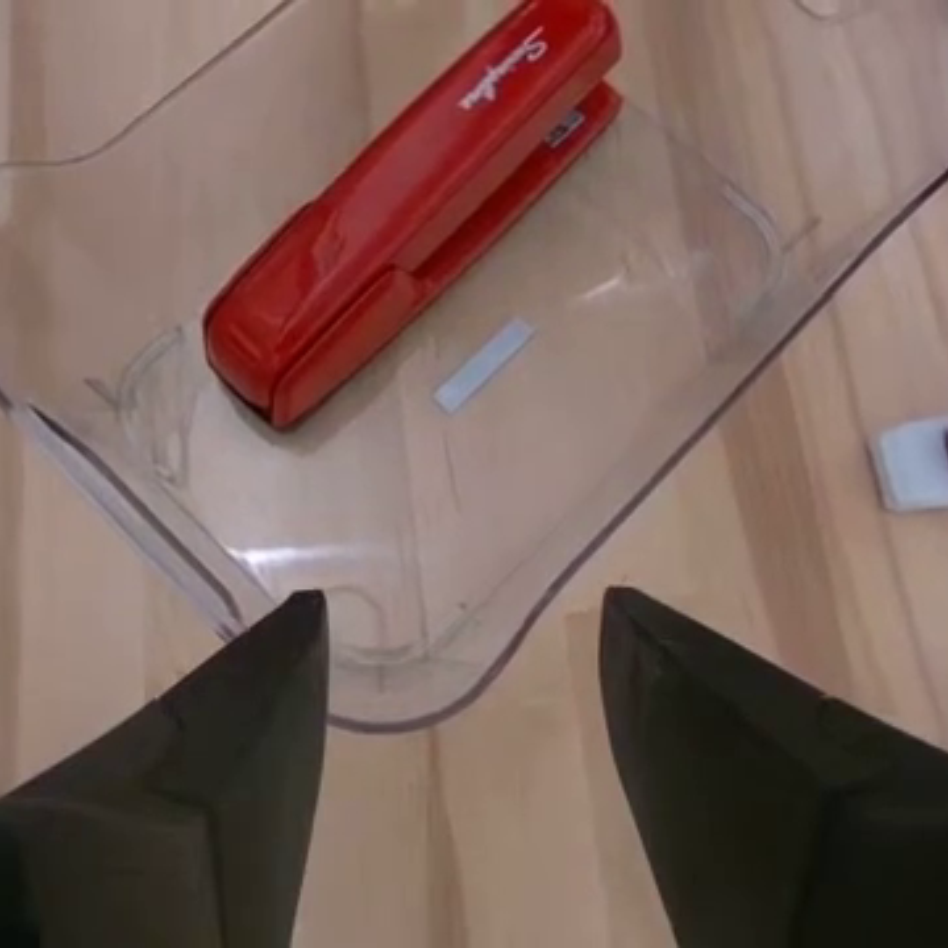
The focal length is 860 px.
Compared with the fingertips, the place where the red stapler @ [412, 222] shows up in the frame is higher.
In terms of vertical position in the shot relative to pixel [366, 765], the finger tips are further up.
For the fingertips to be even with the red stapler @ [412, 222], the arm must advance 6.8 inches.
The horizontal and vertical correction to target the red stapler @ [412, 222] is 0.2 inches to the left and 1.5 inches up.
